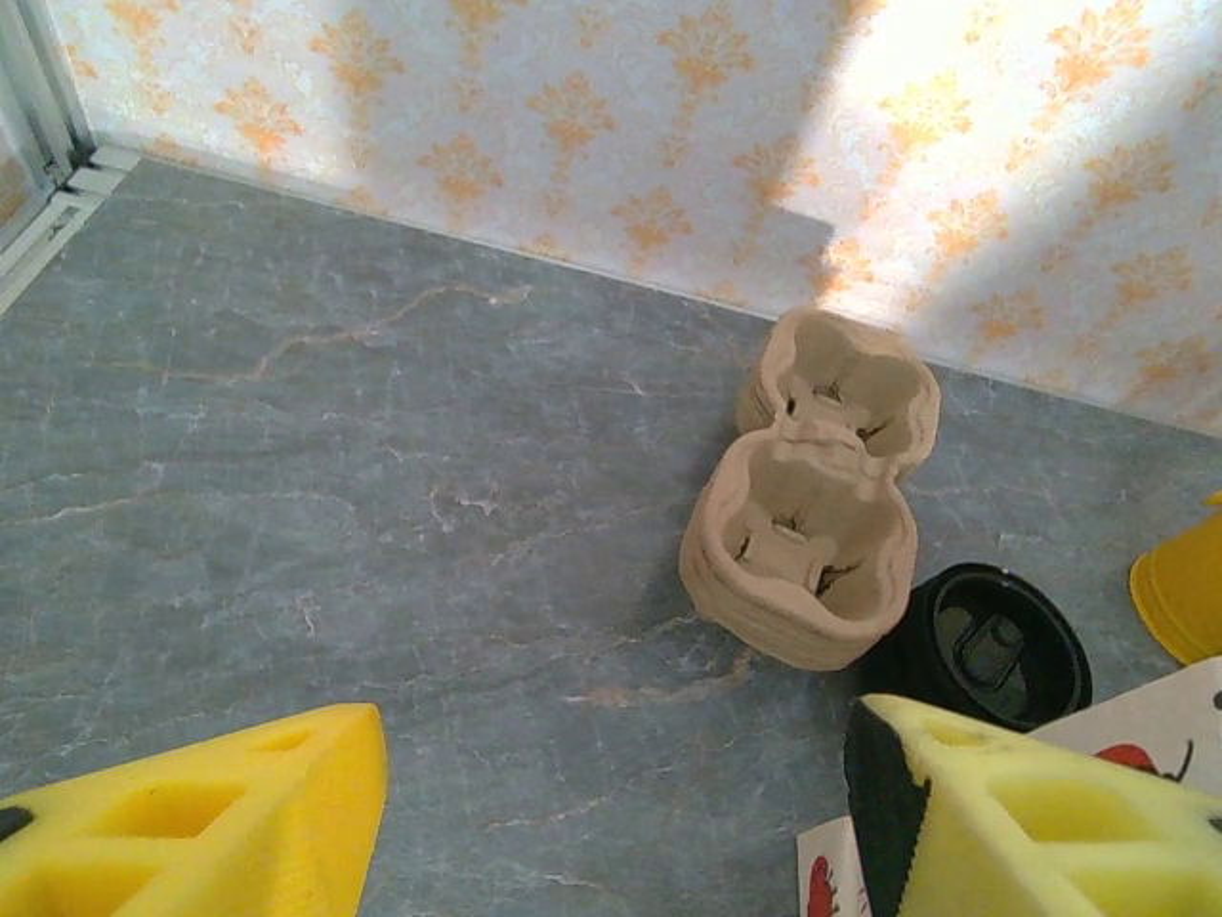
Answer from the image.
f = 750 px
[request] In the real world, how wide is the brown pulp cup carrier (mm)?
[reply] 103
[request] i need the depth for the round black lid
Report lengths in mm.
[reply] 381
